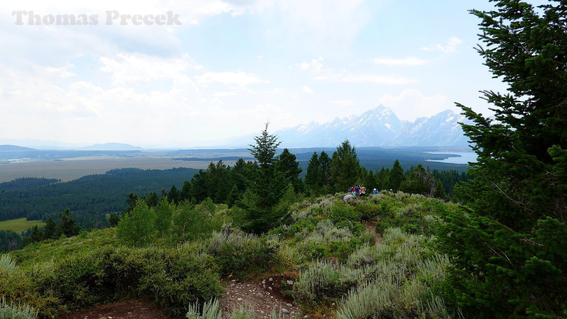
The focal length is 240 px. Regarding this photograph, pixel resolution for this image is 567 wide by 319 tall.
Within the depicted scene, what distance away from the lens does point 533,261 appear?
8.00 feet

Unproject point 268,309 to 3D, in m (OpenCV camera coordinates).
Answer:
(-0.32, 3.20, 5.16)

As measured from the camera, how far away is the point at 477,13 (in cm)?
351

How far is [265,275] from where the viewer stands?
654 cm

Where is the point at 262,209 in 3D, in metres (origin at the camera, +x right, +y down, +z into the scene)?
(-1.13, 2.72, 13.20)

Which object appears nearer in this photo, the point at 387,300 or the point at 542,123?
the point at 542,123

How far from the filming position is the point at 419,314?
11.8 feet

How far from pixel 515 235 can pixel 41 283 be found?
7.11 metres

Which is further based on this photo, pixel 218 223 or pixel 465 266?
pixel 218 223

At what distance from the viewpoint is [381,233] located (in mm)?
12250

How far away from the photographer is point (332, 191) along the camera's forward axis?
150 feet

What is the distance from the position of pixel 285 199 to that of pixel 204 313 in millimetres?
20605

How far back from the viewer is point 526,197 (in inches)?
125

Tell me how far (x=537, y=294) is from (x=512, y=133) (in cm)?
190

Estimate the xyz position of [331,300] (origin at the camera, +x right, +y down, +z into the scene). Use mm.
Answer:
(1046, 3099, 5305)

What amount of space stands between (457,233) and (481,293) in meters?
0.70

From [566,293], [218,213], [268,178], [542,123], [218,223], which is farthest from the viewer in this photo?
[218,213]

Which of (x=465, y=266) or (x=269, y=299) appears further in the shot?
(x=269, y=299)

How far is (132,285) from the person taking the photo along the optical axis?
5.11 metres

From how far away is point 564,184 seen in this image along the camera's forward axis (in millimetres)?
2508

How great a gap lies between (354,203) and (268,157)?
7836mm

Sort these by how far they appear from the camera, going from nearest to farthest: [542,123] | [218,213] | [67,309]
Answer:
[542,123]
[67,309]
[218,213]

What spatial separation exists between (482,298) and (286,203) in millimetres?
20124
